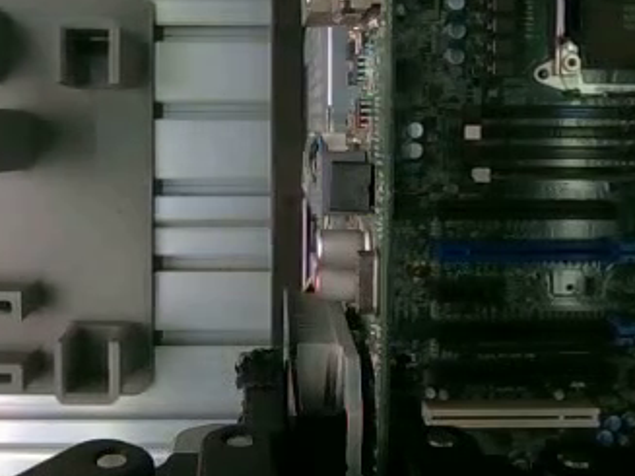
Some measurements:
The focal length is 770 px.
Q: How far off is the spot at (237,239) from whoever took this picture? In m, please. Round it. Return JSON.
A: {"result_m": 0.40}
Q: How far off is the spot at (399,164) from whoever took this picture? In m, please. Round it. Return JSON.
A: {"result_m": 0.38}
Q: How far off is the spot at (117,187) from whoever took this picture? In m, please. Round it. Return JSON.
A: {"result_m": 0.39}
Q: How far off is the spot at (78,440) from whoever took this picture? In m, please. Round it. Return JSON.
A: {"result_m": 0.41}
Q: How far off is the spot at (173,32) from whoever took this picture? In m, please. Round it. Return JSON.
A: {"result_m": 0.38}
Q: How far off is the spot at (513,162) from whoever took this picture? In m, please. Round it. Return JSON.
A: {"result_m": 0.38}
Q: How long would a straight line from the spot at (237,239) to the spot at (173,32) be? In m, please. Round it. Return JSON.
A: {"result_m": 0.11}
